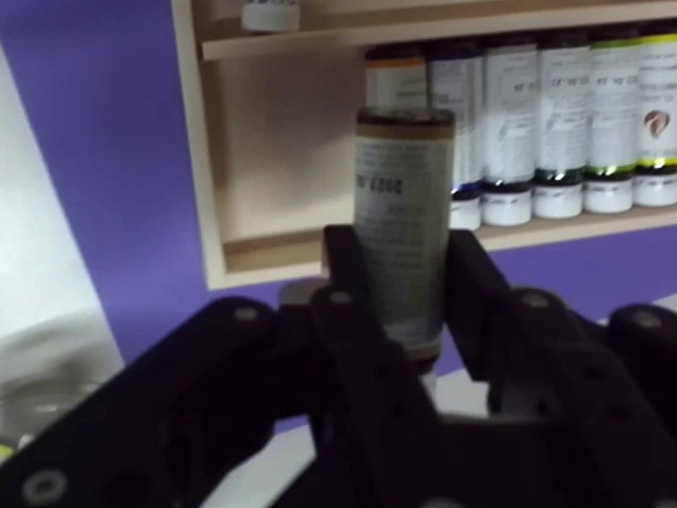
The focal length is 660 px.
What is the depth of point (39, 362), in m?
0.274
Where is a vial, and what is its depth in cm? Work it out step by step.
Location: (405, 137)
Opposite edges: (356, 232), (447, 236)
Apparent size = sqrt((447 - 356)^2 + (236 - 232)^2) = 91 px
Real size: about 2.1 cm
Distance from the camera = focal length * real size / apparent size = 660 * 2.1 / 91 = 15.2 cm
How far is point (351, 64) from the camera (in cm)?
26.4
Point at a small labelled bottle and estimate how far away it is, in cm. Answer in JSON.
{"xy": [276, 8], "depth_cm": 23.8}
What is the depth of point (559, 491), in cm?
8.4
